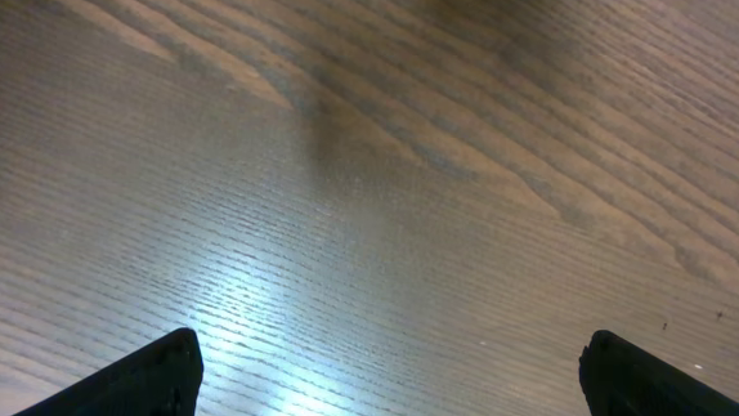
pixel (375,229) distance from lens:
229 millimeters
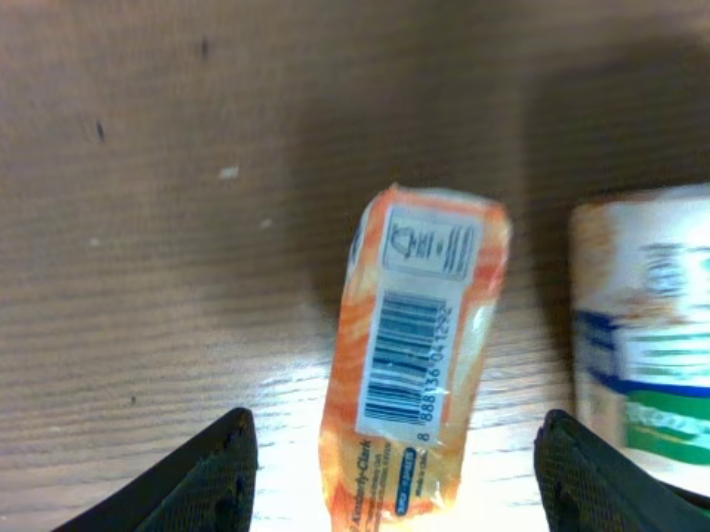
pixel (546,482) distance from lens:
87 millimeters
